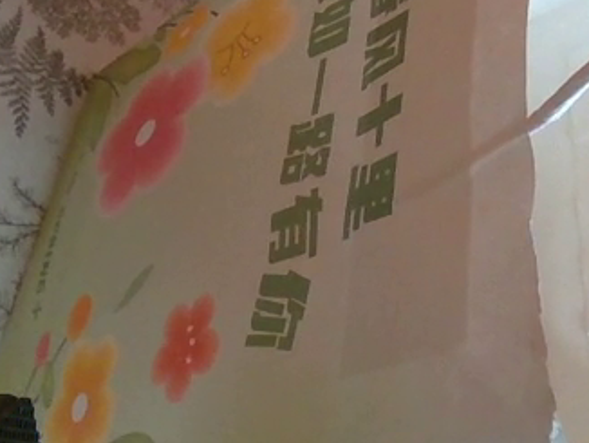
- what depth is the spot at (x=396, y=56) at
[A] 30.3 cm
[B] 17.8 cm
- [B] 17.8 cm
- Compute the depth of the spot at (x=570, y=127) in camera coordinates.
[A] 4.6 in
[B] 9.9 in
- [B] 9.9 in
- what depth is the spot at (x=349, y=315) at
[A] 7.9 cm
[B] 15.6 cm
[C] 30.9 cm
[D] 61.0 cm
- [B] 15.6 cm
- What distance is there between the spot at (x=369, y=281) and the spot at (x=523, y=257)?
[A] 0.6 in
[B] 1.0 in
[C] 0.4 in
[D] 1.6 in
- [D] 1.6 in
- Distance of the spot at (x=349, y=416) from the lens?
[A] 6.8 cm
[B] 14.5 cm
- [B] 14.5 cm
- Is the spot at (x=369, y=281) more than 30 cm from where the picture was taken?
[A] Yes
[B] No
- [B] No
